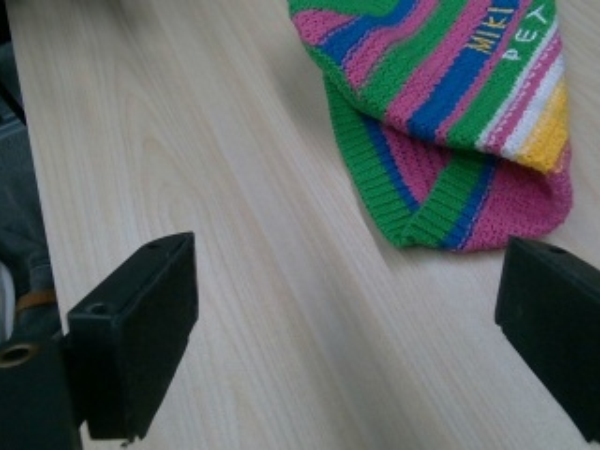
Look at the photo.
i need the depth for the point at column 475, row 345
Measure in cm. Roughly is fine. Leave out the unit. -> 16
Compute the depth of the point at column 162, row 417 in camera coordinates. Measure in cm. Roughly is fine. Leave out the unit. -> 17
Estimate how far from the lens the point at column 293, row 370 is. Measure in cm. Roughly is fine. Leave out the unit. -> 17
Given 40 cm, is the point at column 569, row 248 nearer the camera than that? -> yes
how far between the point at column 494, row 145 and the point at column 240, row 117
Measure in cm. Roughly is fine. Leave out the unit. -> 14
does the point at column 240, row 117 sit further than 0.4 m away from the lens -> no
